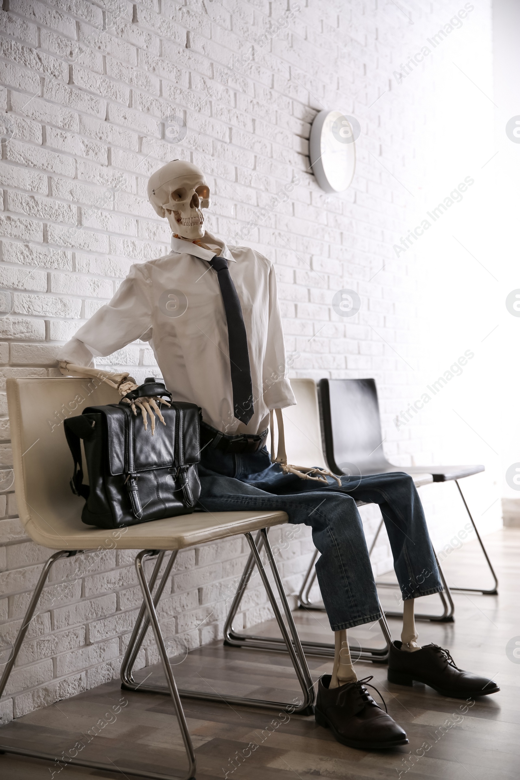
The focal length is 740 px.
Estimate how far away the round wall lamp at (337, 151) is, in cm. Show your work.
Endpoints: (337, 110), (327, 192)
Real size ≈ 35.7 cm
Apparent size = √((337 − 327)² + (192 − 110)²) = 83 px
Distance from the camera = focal length × real size ÷ apparent size = 740 × 35.7 ÷ 83 = 318.3 cm
